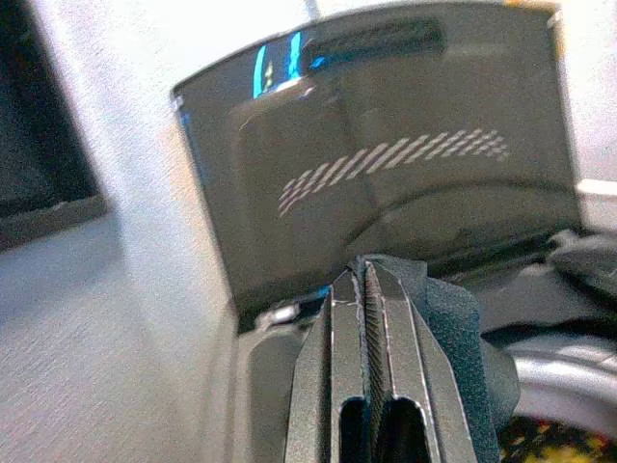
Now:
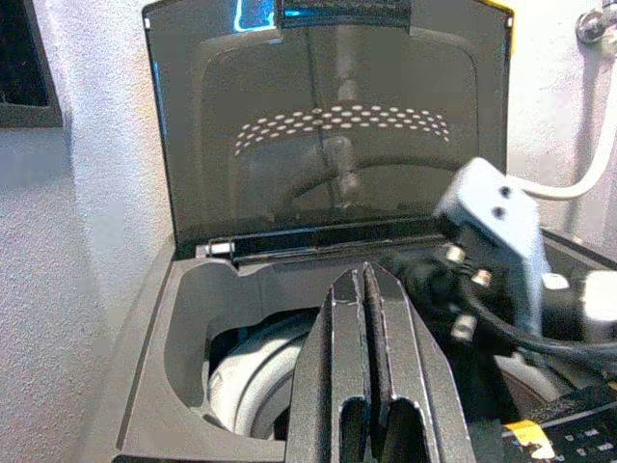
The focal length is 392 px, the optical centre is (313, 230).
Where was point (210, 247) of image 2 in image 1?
[273, 314]
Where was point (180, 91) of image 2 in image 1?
[218, 161]
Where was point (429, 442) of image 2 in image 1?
on the gripper
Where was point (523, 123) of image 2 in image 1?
[577, 118]
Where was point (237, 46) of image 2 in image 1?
[266, 108]
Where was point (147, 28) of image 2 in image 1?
[180, 106]
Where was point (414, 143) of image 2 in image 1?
[470, 166]
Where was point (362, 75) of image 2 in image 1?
[399, 109]
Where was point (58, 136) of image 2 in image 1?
[108, 222]
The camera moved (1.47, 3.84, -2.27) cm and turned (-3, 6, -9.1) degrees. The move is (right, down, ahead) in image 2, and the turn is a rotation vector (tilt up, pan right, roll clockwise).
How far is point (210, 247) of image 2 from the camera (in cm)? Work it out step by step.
In image 1: (273, 314)
Lens distortion: small
Corrected for the turn = (273, 314) rotated by (3, -6, 9.1) degrees = (220, 283)
Disparity in y = 283 - 247 = 36 px
Pixels from centre = 283 - 230 = 53 px
Depth = (focal length · move down - pixels from centre · move ahead) / disparity = (392 · 3.84 - 53 · (-2.27)) / 36 = (1505.28 - (-120.31)) / 36 = 1625.59 / 36 = 45.2 cm
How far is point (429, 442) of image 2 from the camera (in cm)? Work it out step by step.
In image 1: it moves with the camera, so can't triangulate
Estimated depth ≈ 6.1 cm
